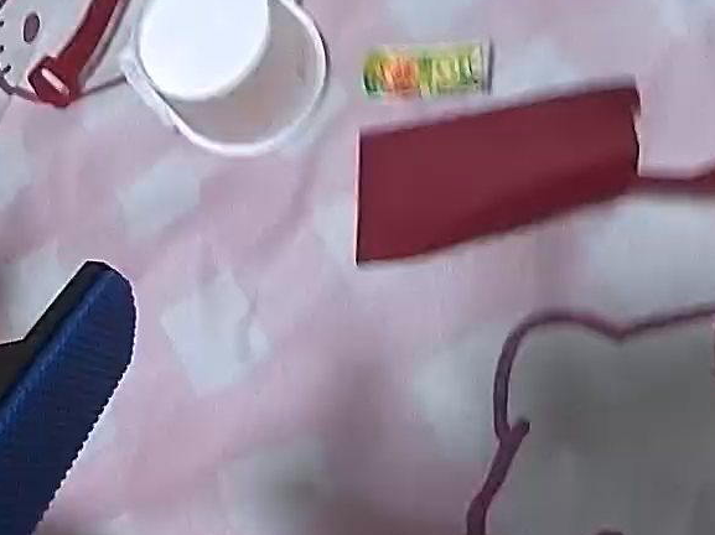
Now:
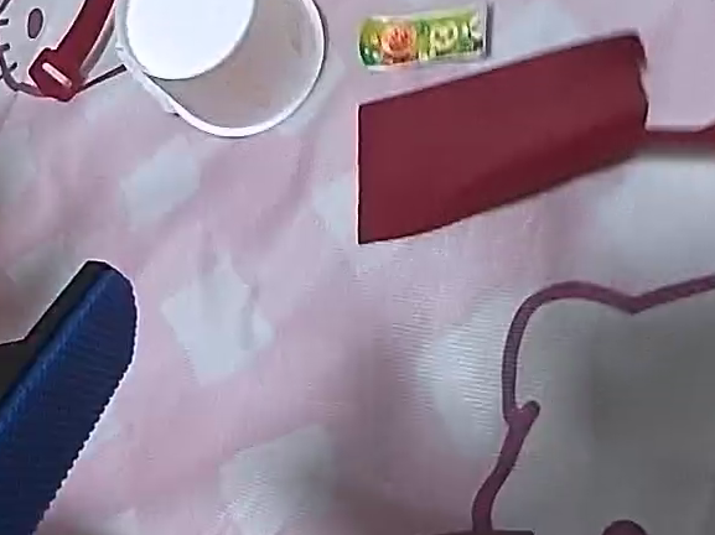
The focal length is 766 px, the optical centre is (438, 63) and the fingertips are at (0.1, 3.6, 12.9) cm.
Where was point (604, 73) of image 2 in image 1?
[600, 116]
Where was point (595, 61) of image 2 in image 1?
[592, 104]
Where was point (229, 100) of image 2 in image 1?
[235, 121]
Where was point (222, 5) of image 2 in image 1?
[236, 29]
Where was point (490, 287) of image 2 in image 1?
[483, 312]
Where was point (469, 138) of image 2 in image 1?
[468, 170]
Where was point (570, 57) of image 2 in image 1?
[570, 99]
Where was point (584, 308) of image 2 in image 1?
[574, 335]
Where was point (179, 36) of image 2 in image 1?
[192, 57]
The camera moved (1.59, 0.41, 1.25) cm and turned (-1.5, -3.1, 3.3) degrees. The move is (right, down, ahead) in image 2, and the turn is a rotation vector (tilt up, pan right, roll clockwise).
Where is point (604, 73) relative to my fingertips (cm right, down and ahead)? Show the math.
In image 1: (600, 116)
Lens distortion: small
Corrected for the turn = (600, 116) rotated by (1.5, 3.1, -3.3) degrees = (646, 86)
Parallax in x = 646 − 604 = 42 px
Pixels from centre = 646 − 438 = 208 px
Depth = (focal length × move right − pixels from centre × move ahead) ÷ parallax = (766 × 1.59 − 208 × 1.25) ÷ 42 = (1217.94 − 260) ÷ 42 = 957.94 ÷ 42 = 22.8 cm
Right of the camera = (x − centre x) × depth ÷ focal length = (604 − 438) × 22.8 ÷ 766 = 4.9 cm
Down from the camera = (y − centre y) × depth ÷ focal length = (73 − 63) × 22.8 ÷ 766 = 0.3 cm
Offset = (right, down, depth) − fingertips = (4.9, 0.3, 22.8) − (0.1, 3.6, 12.9) = (4.8, -3.3, 9.9) cm
Would closing now pinch that exact spot? no
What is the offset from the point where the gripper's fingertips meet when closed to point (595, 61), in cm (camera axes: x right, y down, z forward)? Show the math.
In image 1: (592, 104)
Lens distortion: small
Corrected for the turn = (592, 104) rotated by (1.5, 3.1, -3.3) degrees = (637, 74)
Parallax in x = 637 − 595 = 42 px
Pixels from centre = 637 − 438 = 199 px
Depth = (focal length × move right − pixels from centre × move ahead) ÷ parallax = (766 × 1.59 − 199 × 1.25) ÷ 42 = (1217.94 − 248.75) ÷ 42 = 969.19 ÷ 42 = 23.1 cm
Right of the camera = (x − centre x) × depth ÷ focal length = (595 − 438) × 23.1 ÷ 766 = 4.7 cm
Down from the camera = (y − centre y) × depth ÷ focal length = (61 − 63) × 23.1 ÷ 766 = -0.1 cm
Offset = (right, down, depth) − fingertips = (4.7, -0.1, 23.1) − (0.1, 3.6, 12.9) = (4.6, -3.7, 10.2) cm
Would closing now pinch that exact spot? no
